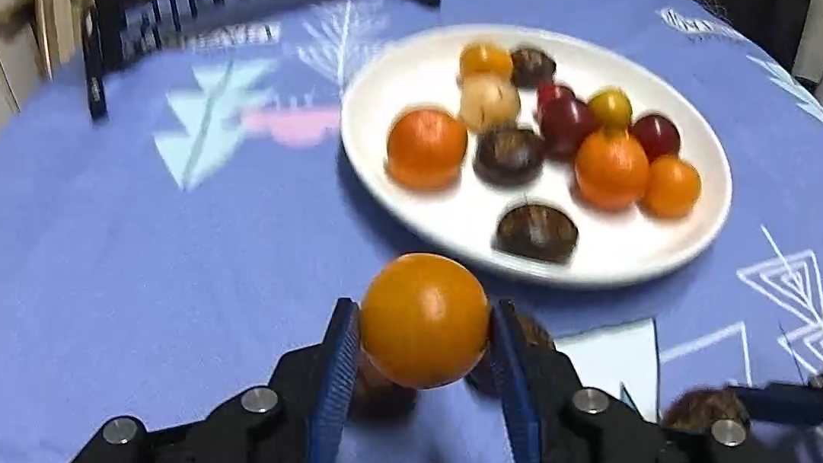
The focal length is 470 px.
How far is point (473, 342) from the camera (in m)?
0.12
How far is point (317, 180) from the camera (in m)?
0.28
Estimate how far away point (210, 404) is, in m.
0.18
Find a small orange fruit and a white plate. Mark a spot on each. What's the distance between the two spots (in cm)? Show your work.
Small orange fruit: pixel (422, 309), depth ≈ 11.4 cm
White plate: pixel (626, 247), depth ≈ 24.5 cm
Gap in the image plane ≈ 11.4 cm
Depth gap = 24.5 − 11.4 = 13.1 cm
Total distance = √(gap in the image plane² + depth gap²) = √(11.4² + 13.1²) = 17.4 cm
